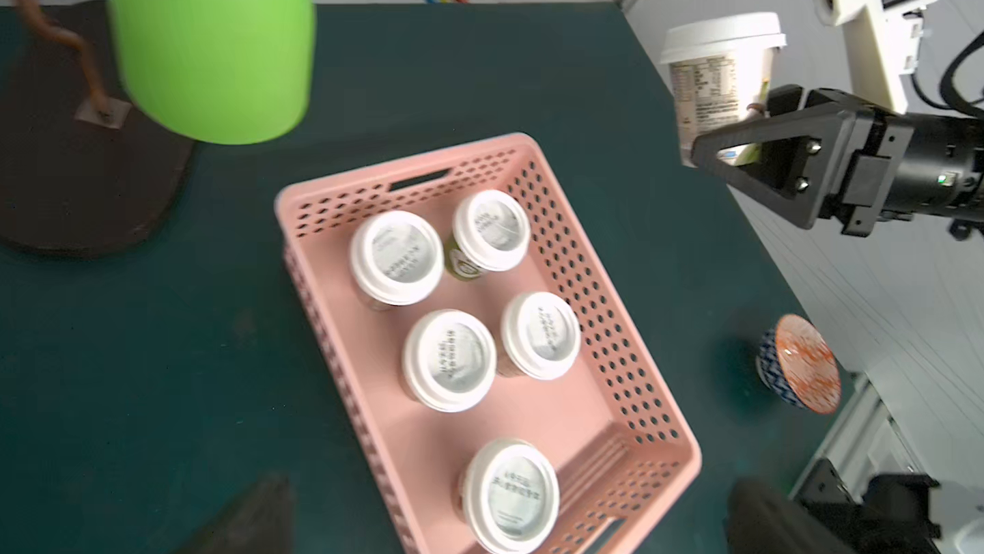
Operator: Looking through the wrist camera, on which side of the gripper would you not find the lid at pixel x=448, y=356: left or right?
Robot: right
Operator: Rotate this image 180 degrees: would the yogurt cup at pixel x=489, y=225 then appear lower than the lid?
Robot: yes
Operator: If the lid switched sides relative to the gripper, would it end up on the camera's right?
Robot: yes
Operator: After applying np.flipud to the image, which would appear higher, the yogurt cup or the lid?
Robot: the lid
